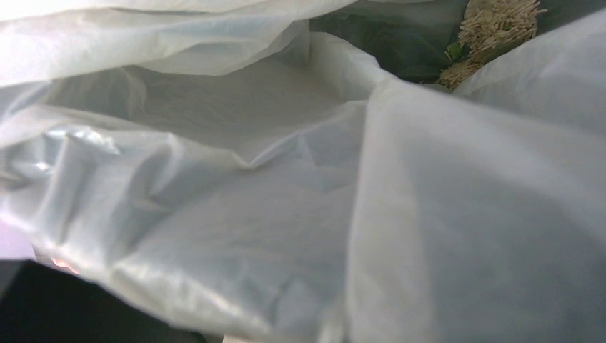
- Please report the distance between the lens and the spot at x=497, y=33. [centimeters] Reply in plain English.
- Seen from the camera, the spot at x=497, y=33 lies at a depth of 19.2 centimeters.
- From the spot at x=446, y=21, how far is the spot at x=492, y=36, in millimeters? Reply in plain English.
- Measured point to point, the spot at x=446, y=21 and the spot at x=492, y=36 are 33 millimeters apart.
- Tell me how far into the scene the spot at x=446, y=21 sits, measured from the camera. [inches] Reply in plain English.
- Looking through the camera, the spot at x=446, y=21 is about 8.3 inches away.
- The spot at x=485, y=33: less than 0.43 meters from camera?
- Yes.
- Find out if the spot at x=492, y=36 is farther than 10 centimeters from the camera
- Yes.
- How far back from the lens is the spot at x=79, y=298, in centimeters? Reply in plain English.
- In this image, the depth of the spot at x=79, y=298 is roughly 4.4 centimeters.
